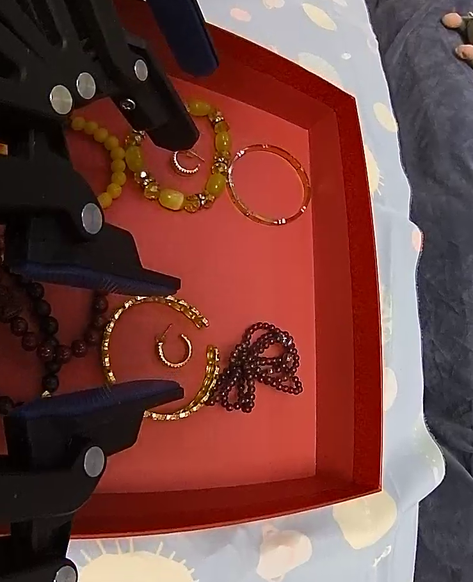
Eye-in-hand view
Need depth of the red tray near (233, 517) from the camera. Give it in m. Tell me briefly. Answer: Measured from the camera, the red tray near (233, 517) is 0.132 meters away.
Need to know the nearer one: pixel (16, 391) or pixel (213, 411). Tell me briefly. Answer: Comparing how far pixel (16, 391) and pixel (213, 411) are from the camera, the nearer is pixel (16, 391).
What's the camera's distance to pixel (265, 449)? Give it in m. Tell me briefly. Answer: The estimated depth of pixel (265, 449) from the camera is 0.195 meters.
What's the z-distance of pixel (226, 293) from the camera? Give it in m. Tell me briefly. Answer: The camera is separated from pixel (226, 293) by 0.207 meters.
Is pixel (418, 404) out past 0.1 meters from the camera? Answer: Yep
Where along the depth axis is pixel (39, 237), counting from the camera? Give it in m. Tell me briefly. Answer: In this image, the depth of pixel (39, 237) is roughly 0.072 meters.
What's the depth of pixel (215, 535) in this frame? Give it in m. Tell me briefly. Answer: Measured from the camera, pixel (215, 535) is 0.162 meters away.
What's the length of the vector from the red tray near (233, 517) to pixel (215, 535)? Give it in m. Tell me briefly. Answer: Measured in 3D, the distance from the red tray near (233, 517) to pixel (215, 535) is 0.044 meters.
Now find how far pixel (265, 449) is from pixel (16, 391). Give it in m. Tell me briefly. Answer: The Euclidean distance from pixel (16, 391) to pixel (265, 449) measures 0.126 meters.
